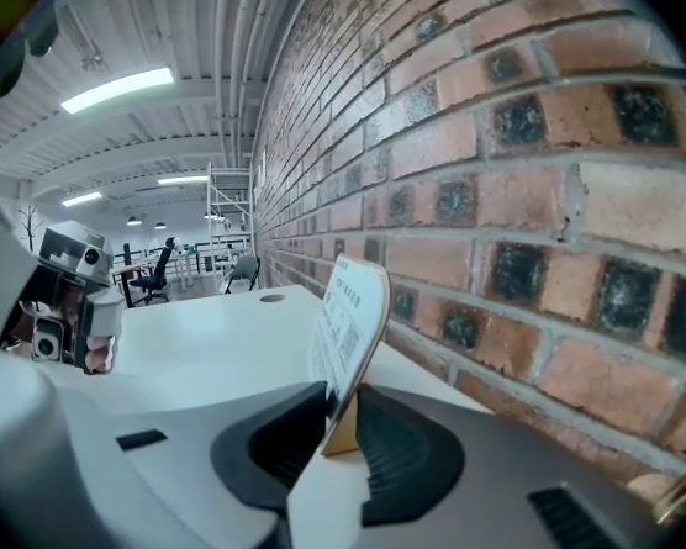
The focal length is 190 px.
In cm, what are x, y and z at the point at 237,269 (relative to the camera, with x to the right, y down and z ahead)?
(-86.2, -5.0, 140.8)

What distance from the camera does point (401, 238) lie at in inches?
8.76

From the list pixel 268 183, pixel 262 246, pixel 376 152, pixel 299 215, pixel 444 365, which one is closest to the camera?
pixel 444 365

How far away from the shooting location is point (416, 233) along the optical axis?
0.662ft

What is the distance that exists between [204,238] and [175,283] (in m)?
1.30

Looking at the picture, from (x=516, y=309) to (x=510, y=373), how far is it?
2.25 inches

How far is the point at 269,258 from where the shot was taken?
131.2cm

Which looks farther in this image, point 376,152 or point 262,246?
point 262,246

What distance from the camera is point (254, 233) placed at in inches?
97.83

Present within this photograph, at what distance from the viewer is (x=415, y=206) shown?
0.652ft

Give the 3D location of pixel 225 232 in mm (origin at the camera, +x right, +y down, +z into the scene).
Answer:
(-1734, -642, 2474)

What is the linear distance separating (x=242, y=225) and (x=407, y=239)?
3182mm

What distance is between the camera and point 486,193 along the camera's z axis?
0.421ft

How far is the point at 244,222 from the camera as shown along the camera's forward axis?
276.6 cm

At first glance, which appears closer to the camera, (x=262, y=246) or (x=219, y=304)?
(x=219, y=304)

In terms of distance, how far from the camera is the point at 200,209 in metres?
3.88

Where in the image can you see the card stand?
(352,334)

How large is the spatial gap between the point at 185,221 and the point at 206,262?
1.13m
